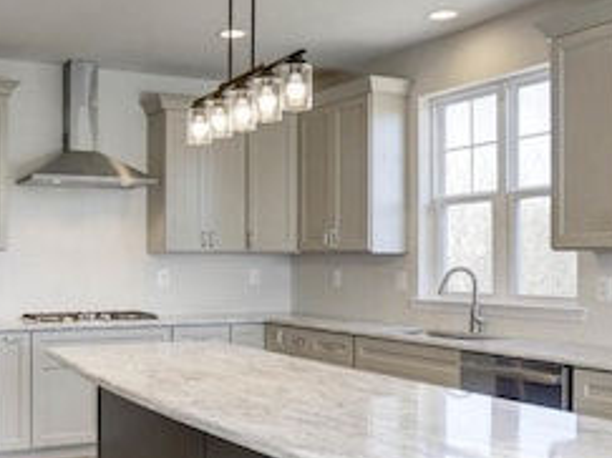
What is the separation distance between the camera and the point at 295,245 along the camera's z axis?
5.87 m

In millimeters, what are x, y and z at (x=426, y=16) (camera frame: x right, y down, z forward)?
(640, -1174, 4712)

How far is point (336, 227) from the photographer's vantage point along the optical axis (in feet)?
17.9

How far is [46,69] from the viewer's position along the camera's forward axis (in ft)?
17.6

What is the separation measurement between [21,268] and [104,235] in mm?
648

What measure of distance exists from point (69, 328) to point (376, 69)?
2768 mm

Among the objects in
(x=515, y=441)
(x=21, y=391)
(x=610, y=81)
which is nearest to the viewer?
(x=515, y=441)

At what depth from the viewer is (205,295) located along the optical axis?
6.01 meters

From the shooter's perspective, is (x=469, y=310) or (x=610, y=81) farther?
(x=469, y=310)

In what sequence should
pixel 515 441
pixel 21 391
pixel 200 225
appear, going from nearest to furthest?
pixel 515 441 → pixel 21 391 → pixel 200 225

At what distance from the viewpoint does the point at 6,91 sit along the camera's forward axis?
491 centimetres

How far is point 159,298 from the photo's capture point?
580 centimetres

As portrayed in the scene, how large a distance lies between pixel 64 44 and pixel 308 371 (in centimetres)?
297

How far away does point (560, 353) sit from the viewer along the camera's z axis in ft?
11.9

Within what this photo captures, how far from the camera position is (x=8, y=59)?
518 centimetres

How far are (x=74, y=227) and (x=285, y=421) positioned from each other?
376 centimetres

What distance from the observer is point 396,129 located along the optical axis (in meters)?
5.32

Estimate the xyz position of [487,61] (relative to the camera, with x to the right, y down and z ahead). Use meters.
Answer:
(0.99, -0.93, 4.83)

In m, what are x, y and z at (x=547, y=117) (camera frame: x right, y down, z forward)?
(1.25, -0.58, 4.56)

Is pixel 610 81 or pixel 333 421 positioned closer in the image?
pixel 333 421

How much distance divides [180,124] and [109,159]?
580 millimetres

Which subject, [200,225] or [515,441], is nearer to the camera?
[515,441]

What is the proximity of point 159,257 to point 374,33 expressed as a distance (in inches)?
85.2
